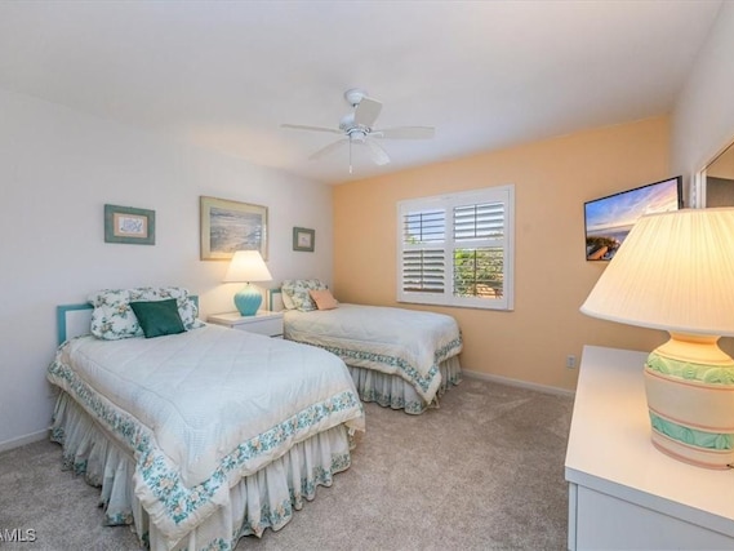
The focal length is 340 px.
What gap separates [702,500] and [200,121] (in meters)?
3.50

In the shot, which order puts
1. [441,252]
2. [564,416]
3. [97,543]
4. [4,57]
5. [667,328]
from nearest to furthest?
[667,328]
[97,543]
[4,57]
[564,416]
[441,252]

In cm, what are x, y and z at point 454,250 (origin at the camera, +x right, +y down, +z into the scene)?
(102, -29, 396)

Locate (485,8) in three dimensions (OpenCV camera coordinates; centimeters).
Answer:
(56, -127, 162)

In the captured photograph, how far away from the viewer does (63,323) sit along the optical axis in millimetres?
2509

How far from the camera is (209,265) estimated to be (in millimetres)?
3546

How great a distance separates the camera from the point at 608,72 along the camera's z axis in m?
2.21

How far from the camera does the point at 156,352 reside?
82.7 inches

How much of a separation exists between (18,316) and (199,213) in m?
1.61

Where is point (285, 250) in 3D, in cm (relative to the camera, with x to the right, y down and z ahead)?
(-106, -32, 436)

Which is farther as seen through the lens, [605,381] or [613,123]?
[613,123]

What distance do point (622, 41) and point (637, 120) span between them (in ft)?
4.41

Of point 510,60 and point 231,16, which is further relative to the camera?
point 510,60

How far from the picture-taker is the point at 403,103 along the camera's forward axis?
254 centimetres

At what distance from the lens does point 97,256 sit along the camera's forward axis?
2.72m

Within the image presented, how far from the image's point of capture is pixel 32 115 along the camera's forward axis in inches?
94.1

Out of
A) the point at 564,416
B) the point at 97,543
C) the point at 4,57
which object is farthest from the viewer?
the point at 564,416

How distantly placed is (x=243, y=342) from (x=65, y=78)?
207cm

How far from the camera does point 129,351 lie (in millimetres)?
2120

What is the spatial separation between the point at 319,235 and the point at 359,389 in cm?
238

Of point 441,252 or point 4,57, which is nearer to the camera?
point 4,57

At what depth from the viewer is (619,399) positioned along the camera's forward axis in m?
1.39

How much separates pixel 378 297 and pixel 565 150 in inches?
105
